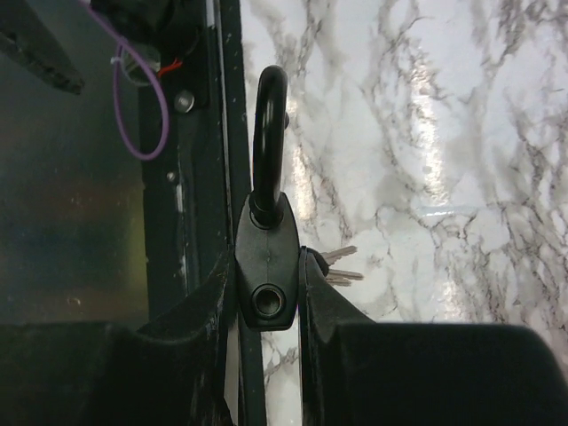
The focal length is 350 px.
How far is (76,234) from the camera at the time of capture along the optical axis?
1.698ft

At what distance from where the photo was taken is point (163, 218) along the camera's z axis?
18.48 inches

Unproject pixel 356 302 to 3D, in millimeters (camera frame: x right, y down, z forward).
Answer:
(78, 97, 388)

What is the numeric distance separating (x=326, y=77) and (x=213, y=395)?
39.4 centimetres

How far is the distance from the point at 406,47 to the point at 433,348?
420 millimetres

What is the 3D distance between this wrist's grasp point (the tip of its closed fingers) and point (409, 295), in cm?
27.0

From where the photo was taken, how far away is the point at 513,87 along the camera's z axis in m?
0.349

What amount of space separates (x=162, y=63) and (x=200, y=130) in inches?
4.33

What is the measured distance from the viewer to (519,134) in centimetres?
34.6

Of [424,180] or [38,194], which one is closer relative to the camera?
[424,180]

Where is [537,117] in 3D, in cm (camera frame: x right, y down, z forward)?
(24.9, -9.7, 34.2)

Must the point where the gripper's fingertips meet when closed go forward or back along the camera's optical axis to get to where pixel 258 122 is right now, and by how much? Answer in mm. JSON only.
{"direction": "back", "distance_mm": 53}

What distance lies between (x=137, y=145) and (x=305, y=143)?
0.802 feet

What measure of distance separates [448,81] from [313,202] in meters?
0.195

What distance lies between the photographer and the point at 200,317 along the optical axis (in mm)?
81

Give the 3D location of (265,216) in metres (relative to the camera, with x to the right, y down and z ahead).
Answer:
(-0.007, 0.001, 0.126)

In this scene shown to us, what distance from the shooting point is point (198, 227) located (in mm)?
454

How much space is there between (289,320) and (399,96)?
0.330m

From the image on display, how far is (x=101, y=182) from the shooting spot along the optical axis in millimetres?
507

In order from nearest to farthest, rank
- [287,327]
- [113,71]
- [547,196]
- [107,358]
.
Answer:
[107,358] < [287,327] < [547,196] < [113,71]

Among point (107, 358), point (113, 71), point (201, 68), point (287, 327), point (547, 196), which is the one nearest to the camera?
point (107, 358)

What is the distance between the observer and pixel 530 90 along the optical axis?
1.130ft

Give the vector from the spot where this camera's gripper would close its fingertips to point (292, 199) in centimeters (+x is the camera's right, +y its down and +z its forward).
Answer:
(1.3, -3.8, 26.8)

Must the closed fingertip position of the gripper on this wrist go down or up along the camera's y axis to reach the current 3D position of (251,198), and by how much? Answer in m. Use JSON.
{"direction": "up", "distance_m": 0.025}

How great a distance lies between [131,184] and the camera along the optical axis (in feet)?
1.606

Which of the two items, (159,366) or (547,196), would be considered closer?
(159,366)

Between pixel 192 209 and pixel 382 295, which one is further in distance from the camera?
pixel 192 209
